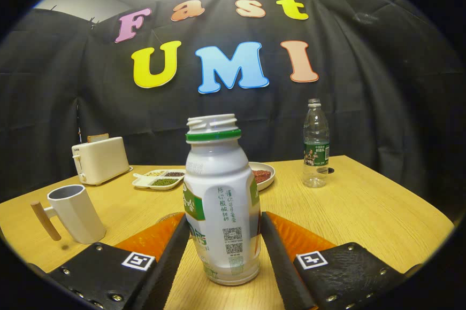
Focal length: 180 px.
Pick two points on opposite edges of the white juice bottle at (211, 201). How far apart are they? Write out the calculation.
Actual size: about 5.3 cm
Edge pixels: (183, 204), (259, 197)
Apparent size = sqrt((259 - 183)^2 + (204 - 197)^2) = 76 px
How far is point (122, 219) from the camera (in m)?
0.278
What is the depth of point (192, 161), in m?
0.113
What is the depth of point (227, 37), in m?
0.797
